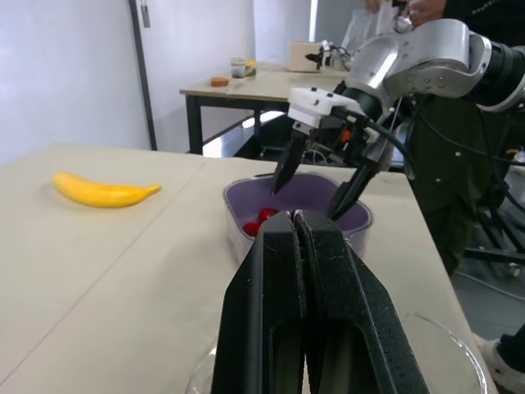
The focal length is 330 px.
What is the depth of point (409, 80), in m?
0.30
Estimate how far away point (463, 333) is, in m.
0.31
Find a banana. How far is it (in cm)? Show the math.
Position in the image: (84, 192)
Opposite edges: (55, 186), (144, 198)
Size in the image = √((144 - 55)² + (198 - 186)²) = 90 px
Real size ≈ 14.7 cm
Distance from the camera = focal length × real size / size in the image = 330 × 14.7 / 90 = 53.9 cm
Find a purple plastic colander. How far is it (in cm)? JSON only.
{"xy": [256, 194], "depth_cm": 42.9}
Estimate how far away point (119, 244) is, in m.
0.42
